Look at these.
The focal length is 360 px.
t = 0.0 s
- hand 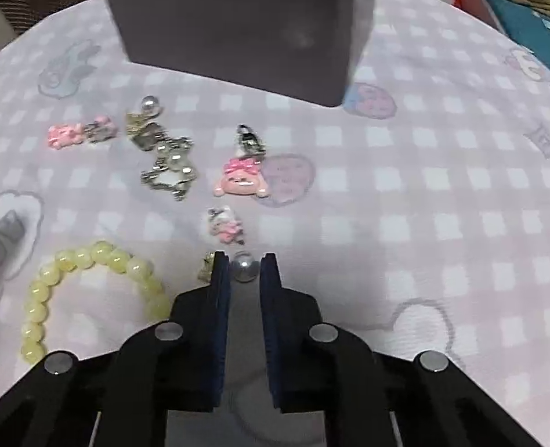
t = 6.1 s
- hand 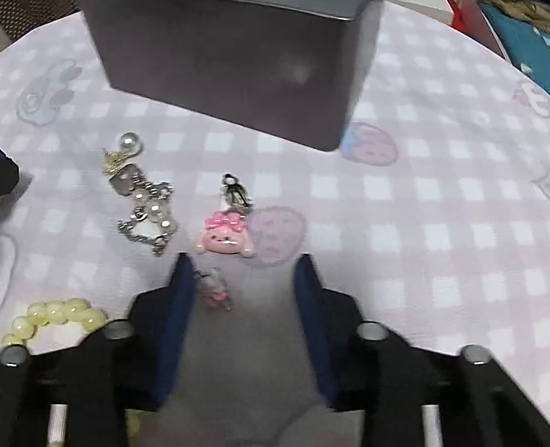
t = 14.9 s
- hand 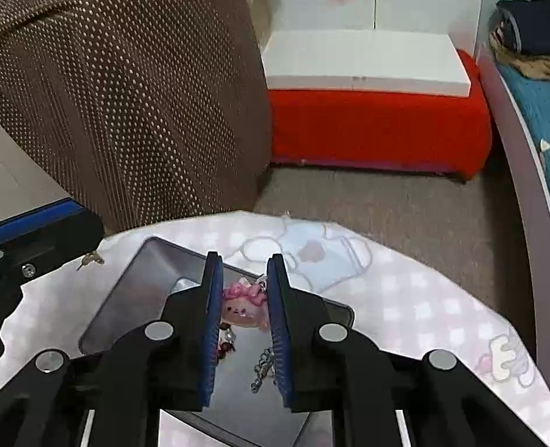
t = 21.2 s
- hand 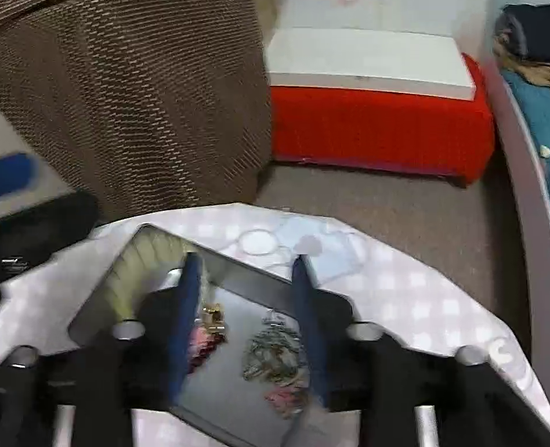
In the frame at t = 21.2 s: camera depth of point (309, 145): 43.4 inches
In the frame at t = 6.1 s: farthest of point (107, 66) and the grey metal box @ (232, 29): point (107, 66)
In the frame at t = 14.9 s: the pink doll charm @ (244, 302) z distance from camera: 5.0 inches
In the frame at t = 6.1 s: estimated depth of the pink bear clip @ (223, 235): 5.4 inches
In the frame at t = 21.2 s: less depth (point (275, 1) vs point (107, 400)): point (107, 400)
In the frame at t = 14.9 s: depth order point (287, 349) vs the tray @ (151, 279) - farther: the tray @ (151, 279)
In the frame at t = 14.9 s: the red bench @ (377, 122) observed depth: 38.4 inches
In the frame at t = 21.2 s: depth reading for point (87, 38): 17.0 inches
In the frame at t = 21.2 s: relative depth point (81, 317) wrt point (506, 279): -28.3 inches
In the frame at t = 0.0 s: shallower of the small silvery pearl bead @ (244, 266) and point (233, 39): the small silvery pearl bead @ (244, 266)
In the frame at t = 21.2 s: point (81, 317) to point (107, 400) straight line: 6.5 inches
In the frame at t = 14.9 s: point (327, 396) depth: 2.9 inches
